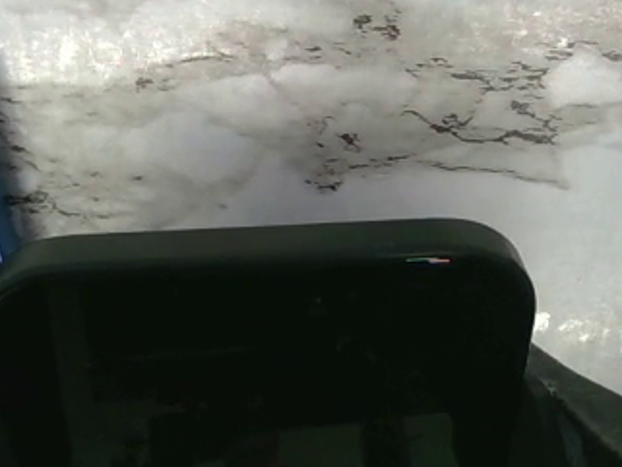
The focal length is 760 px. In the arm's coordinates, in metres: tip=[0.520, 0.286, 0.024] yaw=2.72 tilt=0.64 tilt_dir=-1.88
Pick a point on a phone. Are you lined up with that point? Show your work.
Phone: at (260, 448)
Going straight down, the gripper lands at: (276, 331)
Offset right in the picture ≈ 0.003 m
Offset up in the picture ≈ -0.003 m
Picture right, in the arm's axes = (cos(yaw), sin(yaw)) = (cos(2.72), sin(2.72)) = (-0.912, 0.409)
Picture up, in the arm's axes = (-sin(yaw), cos(yaw)) = (-0.409, -0.912)
Move = offset right × picture right + offset up × picture up = 0.003 × (-0.912, 0.409) + (-0.003) × (-0.409, -0.912) = (-0.002, 0.004) m
Target = tip + move = (0.520, 0.286) + (-0.002, 0.004) = (0.518, 0.290) m
Length of the move = √((-0.002)² + 0.004²) = 0.004 m
Lined up (within 0.02 m)? 0.004 < 0.02, so yes
